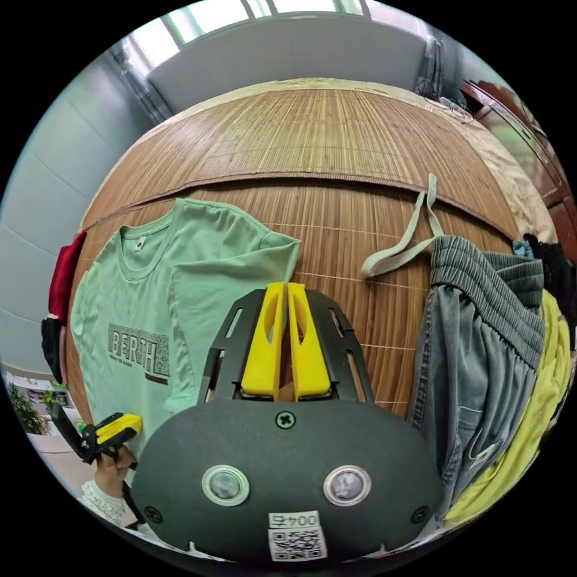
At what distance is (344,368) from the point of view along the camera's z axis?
6.5 centimetres

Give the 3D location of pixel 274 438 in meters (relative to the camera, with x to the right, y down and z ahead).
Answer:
(-0.005, 0.044, 0.040)

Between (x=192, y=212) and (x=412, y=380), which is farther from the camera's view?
(x=192, y=212)

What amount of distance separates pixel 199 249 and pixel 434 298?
292 millimetres

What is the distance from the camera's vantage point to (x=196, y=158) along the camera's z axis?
0.897 ft

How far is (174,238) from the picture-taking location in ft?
0.73

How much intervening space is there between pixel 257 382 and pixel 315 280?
139 millimetres

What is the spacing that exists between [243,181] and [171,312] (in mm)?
227

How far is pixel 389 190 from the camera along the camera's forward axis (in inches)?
7.66

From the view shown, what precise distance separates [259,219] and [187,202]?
136 millimetres

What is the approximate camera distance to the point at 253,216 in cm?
21.2

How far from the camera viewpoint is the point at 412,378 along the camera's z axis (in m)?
0.15

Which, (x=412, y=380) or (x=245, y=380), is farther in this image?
(x=412, y=380)

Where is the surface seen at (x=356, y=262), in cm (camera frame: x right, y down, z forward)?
(7.7, -3.6, 18.2)

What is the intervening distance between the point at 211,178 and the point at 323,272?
0.26m

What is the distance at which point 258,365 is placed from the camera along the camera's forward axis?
6.8 cm

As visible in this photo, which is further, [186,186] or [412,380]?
[186,186]

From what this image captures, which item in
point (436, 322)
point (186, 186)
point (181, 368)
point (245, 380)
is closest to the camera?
point (245, 380)

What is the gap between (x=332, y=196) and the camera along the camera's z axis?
204 millimetres

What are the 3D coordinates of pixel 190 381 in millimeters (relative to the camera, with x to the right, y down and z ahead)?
(-128, 113, 176)

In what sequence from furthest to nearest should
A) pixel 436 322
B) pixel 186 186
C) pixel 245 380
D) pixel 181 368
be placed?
pixel 186 186 → pixel 181 368 → pixel 436 322 → pixel 245 380

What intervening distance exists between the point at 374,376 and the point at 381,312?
70mm

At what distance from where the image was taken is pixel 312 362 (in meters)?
0.07
